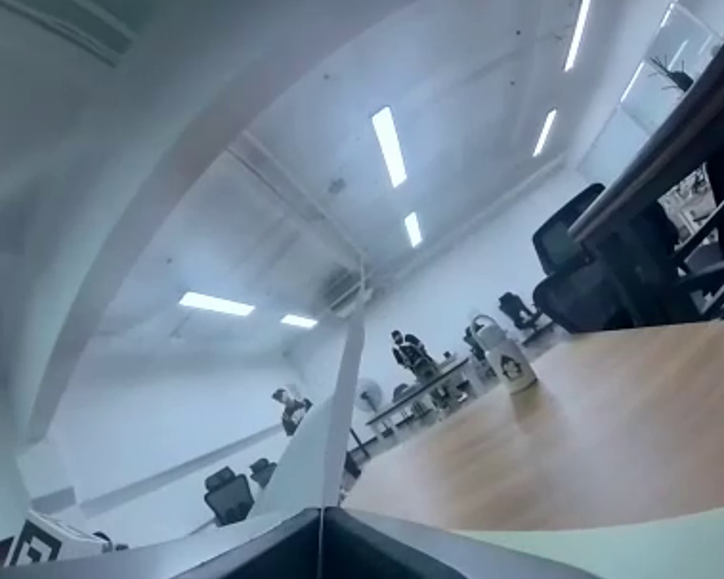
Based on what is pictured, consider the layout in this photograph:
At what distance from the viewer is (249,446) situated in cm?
360.6

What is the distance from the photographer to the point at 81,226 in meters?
1.16

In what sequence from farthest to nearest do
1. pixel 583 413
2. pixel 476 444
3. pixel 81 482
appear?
1. pixel 81 482
2. pixel 476 444
3. pixel 583 413

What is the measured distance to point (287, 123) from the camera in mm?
2691

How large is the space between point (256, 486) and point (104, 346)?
2729mm

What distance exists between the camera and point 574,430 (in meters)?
0.32

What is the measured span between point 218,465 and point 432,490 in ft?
12.30

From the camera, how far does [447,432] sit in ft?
2.28

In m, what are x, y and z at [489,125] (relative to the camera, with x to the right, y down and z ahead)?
(2.001, -2.635, 4.342)

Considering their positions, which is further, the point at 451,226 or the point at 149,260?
the point at 451,226

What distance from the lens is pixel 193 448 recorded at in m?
2.87

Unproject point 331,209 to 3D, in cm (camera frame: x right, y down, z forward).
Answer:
(-40.1, -110.0, 398.0)

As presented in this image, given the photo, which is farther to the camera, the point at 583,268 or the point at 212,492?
the point at 212,492

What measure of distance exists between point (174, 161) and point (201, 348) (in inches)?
151.43

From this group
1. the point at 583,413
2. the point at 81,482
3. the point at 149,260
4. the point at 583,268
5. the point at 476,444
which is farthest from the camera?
the point at 149,260

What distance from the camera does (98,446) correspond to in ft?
6.26

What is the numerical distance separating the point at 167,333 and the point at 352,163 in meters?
3.33

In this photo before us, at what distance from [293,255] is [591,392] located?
4.07 meters

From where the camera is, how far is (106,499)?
5.242ft

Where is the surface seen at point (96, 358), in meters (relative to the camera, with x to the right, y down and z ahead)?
(-3.151, 0.641, 2.540)

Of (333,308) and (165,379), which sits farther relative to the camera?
(333,308)

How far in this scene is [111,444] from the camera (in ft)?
6.72

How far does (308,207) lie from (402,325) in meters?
2.89
